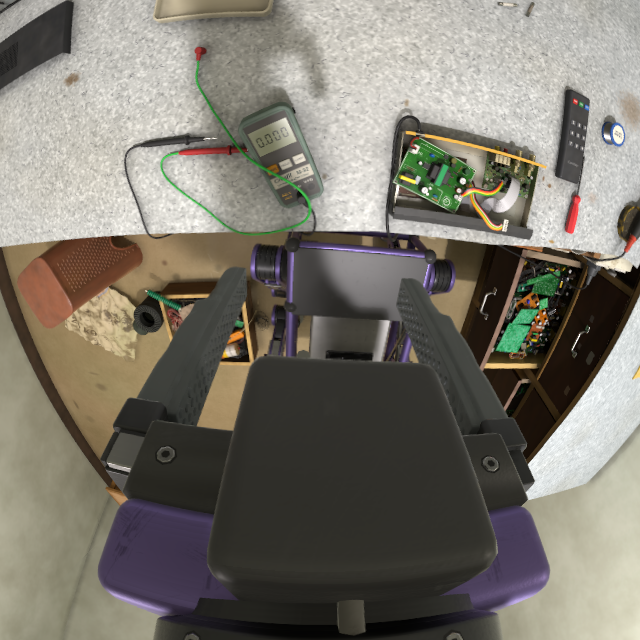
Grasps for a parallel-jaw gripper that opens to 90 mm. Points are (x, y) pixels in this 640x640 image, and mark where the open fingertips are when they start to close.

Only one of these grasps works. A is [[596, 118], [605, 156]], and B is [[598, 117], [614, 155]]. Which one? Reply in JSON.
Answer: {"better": "B", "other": "slips"}

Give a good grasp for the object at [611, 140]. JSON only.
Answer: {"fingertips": [[609, 115], [610, 150]]}

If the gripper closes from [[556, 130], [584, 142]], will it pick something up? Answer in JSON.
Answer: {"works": true}

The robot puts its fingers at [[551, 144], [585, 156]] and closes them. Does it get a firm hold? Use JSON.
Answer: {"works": true}

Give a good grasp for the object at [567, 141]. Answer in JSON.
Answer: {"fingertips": [[552, 121], [589, 134]]}

